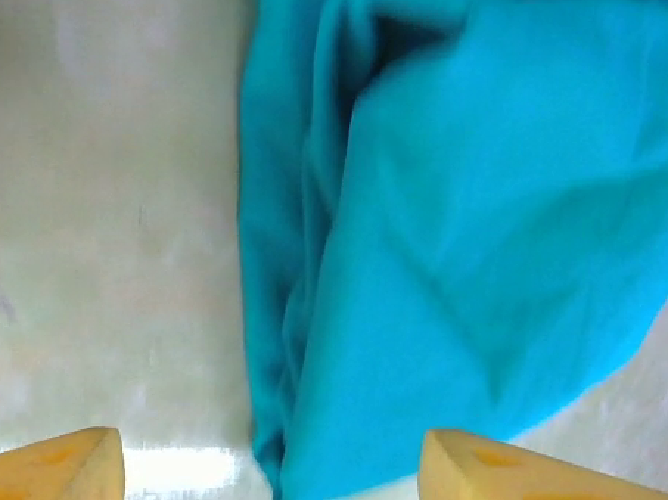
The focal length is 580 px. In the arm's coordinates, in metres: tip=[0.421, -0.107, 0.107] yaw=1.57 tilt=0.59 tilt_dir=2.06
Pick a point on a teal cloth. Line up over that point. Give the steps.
Teal cloth: at (481, 143)
Where the gripper would land: (114, 273)
Error right in the picture ≈ 0.090 m
Error up in the picture ≈ 0.040 m
Picture right, in the arm's axes = (cos(yaw), sin(yaw)) = (cos(1.57), sin(1.57)) = (0.001, 1.000)
Picture up, in the arm's axes = (-sin(yaw), cos(yaw)) = (-1.000, 0.001)
Move = error right × picture right + error up × picture up = 0.090 × (0.001, 1.000) + 0.040 × (-1.000, 0.001) = (-0.040, 0.090) m
Target = tip + move = (0.421, -0.107) + (-0.040, 0.090) = (0.381, -0.017) m
Length of the move = √((-0.040)² + 0.090²) = 0.098 m
Lined up before the move (within 0.02 m)? 0.098 ≥ 0.02, so no
